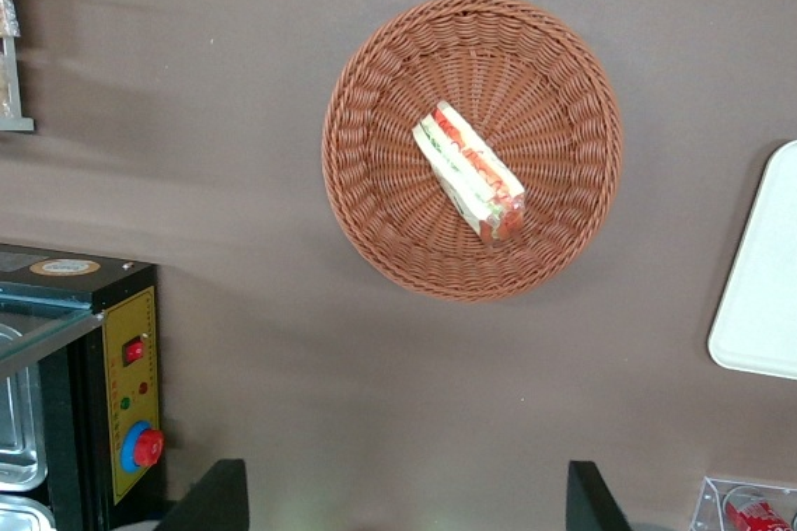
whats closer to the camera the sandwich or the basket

the sandwich

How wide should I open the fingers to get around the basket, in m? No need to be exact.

0.29 meters

